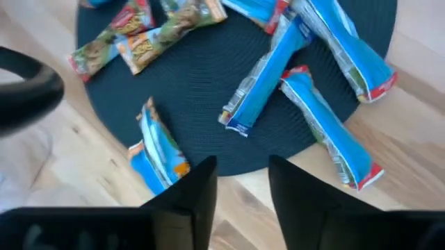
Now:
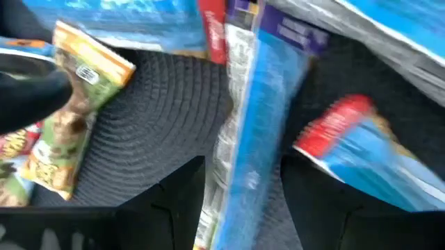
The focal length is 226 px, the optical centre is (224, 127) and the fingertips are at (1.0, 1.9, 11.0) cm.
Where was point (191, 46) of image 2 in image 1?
[261, 19]
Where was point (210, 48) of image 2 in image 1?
[268, 24]
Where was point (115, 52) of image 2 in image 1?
[221, 5]
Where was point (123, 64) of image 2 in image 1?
[222, 12]
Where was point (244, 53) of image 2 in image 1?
[283, 30]
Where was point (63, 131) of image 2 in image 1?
[176, 29]
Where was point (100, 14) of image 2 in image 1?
out of view
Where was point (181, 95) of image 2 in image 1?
[243, 40]
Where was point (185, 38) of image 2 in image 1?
[262, 14]
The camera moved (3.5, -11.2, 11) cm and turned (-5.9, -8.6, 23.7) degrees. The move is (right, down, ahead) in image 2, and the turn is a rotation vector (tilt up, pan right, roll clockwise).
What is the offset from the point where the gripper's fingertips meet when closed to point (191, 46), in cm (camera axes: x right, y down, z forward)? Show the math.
In image 1: (261, 19)
Lens distortion: small
Without the rotation = (261, 19) rotated by (5.9, 8.6, -23.7) degrees = (243, -27)
Parallax in y = -27 − 46 = -73 px
Pixels from centre = -27 − 127 = -154 px
Depth = (focal length × move down − pixels from centre × move ahead) / parallax = (226 × (-11.2) − (-154) × 11) / (-73) = (-2531.2 − (-1694)) / (-73) = -837.2 / (-73) = 11.5 cm
Right of the camera = (x − centre x) × depth / focal length = (191 − 224) × 11.5 / 226 = -1.7 cm
Down from the camera = (y − centre y) × depth / focal length = (46 − 127) × 11.5 / 226 = -4.1 cm
Offset = (right, down, depth) − fingertips = (-1.7, -4.1, 11.5) − (1.0, 1.9, 11.0) = (-2.7, -6.0, 0.5) cm
Between the fingers? no
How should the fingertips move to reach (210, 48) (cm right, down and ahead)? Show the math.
In image 1: (268, 24)
Lens distortion: small
Without the rotation = (268, 24) rotated by (5.9, 8.6, -23.7) degrees = (252, -26)
Parallax in y = -26 − 48 = -74 px
Pixels from centre = -26 − 127 = -153 px
Depth = (focal length × move down − pixels from centre × move ahead) / parallax = (226 × (-11.2) − (-153) × 11) / (-74) = (-2531.2 − (-1683)) / (-74) = -848.2 / (-74) = 11.5 cm
Right of the camera = (x − centre x) × depth / focal length = (210 − 224) × 11.5 / 226 = -0.7 cm
Down from the camera = (y − centre y) × depth / focal length = (48 − 127) × 11.5 / 226 = -4.0 cm
Offset = (right, down, depth) − fingertips = (-0.7, -4.0, 11.5) − (1.0, 1.9, 11.0) = (-1.7, -5.9, 0.5) cm
Between the fingers? no
